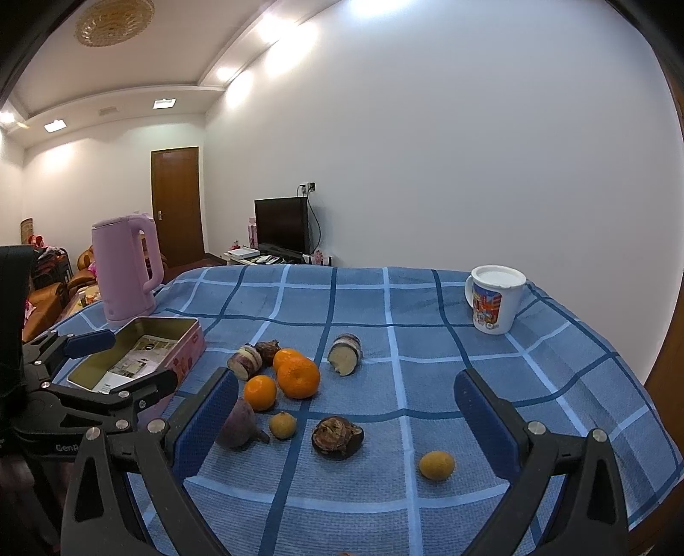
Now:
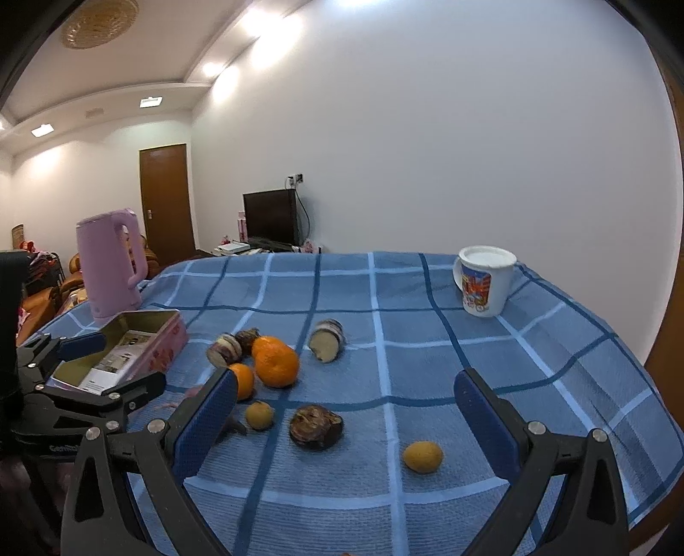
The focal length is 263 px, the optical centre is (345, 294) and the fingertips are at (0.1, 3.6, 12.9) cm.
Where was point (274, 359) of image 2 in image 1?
[297, 371]
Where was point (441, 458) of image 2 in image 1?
[453, 467]
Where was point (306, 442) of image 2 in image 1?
[329, 452]
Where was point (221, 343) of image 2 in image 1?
[242, 354]
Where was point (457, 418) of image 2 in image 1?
[466, 430]
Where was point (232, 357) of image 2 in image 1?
[253, 368]
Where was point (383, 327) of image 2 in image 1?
[397, 342]
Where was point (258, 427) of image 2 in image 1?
[281, 436]
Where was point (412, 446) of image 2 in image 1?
[426, 455]
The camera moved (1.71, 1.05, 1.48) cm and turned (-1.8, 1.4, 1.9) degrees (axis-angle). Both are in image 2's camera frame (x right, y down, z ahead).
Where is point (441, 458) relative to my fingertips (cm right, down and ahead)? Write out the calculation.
In image 1: (453, 467)
Lens distortion: too large to triangulate
Depth by eye: about 16.3 cm
Right of the camera: about 7.3 cm
Down from the camera: about 12.5 cm
Offset = (right, down, depth) - fingertips = (7.3, 12.5, 16.3) - (0.1, 3.6, 12.9) = (7.2, 8.9, 3.4) cm
Would closing now pinch that exact spot? no
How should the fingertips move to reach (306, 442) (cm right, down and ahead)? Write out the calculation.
In image 1: (329, 452)
Lens distortion: too large to triangulate
Depth by eye: about 18.4 cm
Right of the camera: about -3.1 cm
Down from the camera: about 11.8 cm
Offset = (right, down, depth) - fingertips = (-3.1, 11.8, 18.4) - (0.1, 3.6, 12.9) = (-3.2, 8.2, 5.5) cm
Would closing now pinch that exact spot? no
